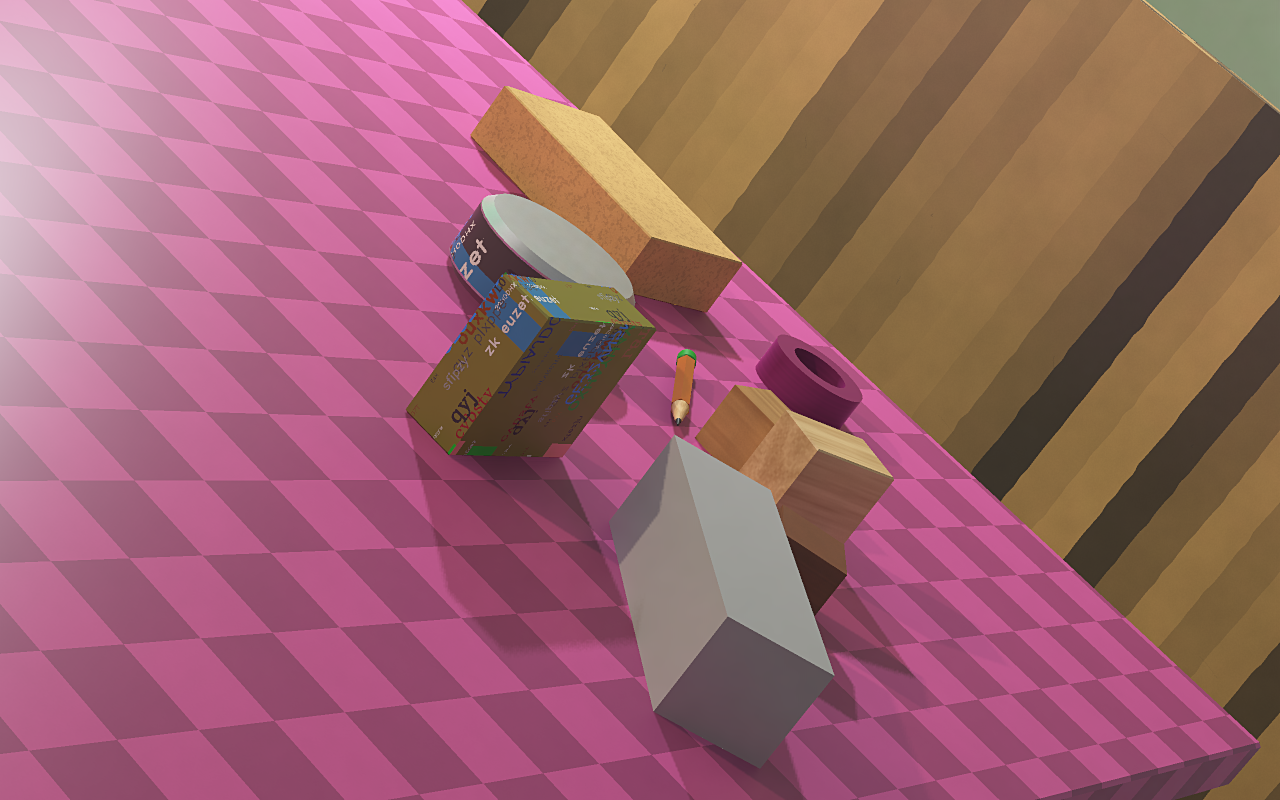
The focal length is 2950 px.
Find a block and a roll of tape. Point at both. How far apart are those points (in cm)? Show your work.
Block: pixel (718, 603), depth ~ 107.2 cm
Roll of tape: pixel (808, 381), depth ~ 148.2 cm
Offset in the image plane ~ 10.0 cm
Depth offset = 148.2 - 107.2 = 41.0 cm
Straight-line distance = sqrt(offset in the image plane**2 + depth offset**2) = sqrt(10.0**2 + 41.0**2) = 42.2 cm
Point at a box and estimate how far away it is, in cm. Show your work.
Pixel: (530, 368)
Edges: (466, 454), (591, 285)
Apparent span = sqrt((591 - 466)**2 + (454 - 285)**2) = 210 px
Real span ~ 8.8 cm
Distance = focal length * real span / apparent span = 2950 * 8.8 / 210 = 123.6 cm
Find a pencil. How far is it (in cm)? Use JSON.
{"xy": [683, 384], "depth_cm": 138.1}
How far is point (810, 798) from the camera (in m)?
1.10
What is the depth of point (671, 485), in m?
1.17
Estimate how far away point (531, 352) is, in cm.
114.4
